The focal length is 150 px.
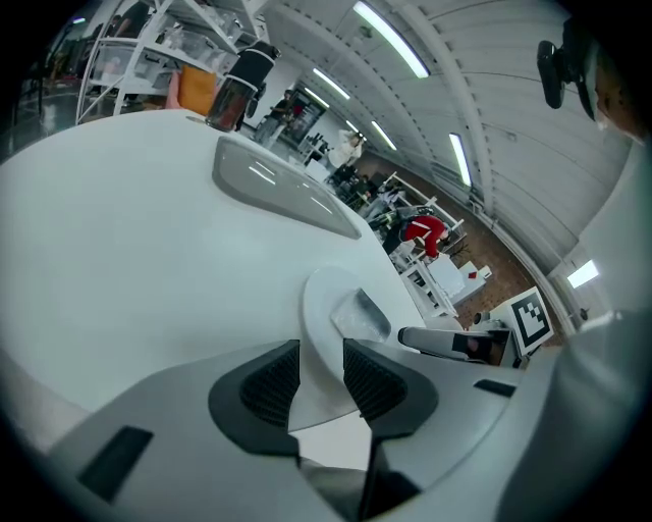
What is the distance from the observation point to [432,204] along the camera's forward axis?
3287 millimetres

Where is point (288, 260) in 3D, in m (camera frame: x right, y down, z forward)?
(-0.040, 0.000, 0.170)

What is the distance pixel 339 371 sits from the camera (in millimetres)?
108

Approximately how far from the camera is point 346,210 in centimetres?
57.0

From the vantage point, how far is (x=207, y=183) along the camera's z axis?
0.151 meters

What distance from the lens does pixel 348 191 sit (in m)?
4.358

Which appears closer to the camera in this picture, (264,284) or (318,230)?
(264,284)

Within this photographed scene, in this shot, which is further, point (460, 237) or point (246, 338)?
point (460, 237)

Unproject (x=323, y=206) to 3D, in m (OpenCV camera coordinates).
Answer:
(-0.003, -0.136, 0.374)

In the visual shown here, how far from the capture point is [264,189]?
22.8cm

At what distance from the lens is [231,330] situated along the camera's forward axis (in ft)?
0.286

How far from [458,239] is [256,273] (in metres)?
4.342

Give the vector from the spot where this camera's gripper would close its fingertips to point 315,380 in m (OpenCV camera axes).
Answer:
(-0.015, 0.036, -0.012)

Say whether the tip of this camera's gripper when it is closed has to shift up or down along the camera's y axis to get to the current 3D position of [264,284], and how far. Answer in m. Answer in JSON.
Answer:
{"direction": "up", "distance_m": 0.032}

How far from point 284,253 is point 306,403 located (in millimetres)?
143

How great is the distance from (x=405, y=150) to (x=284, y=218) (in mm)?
5662

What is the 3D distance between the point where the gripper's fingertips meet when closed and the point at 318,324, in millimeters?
24

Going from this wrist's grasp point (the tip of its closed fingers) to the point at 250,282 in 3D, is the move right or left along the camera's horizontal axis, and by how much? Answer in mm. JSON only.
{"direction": "left", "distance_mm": 70}

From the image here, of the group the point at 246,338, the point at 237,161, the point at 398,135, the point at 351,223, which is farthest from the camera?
the point at 398,135

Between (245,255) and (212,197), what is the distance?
0.284 ft

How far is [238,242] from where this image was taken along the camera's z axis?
0.137m

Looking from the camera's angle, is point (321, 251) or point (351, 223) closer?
point (321, 251)

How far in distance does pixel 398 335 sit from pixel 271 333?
6.07 inches

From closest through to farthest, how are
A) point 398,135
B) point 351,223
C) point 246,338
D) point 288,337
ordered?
point 246,338, point 288,337, point 351,223, point 398,135

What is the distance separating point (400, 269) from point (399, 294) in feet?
10.427

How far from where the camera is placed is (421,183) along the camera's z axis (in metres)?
3.926

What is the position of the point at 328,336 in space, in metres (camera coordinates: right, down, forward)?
(0.003, 0.066, 0.126)
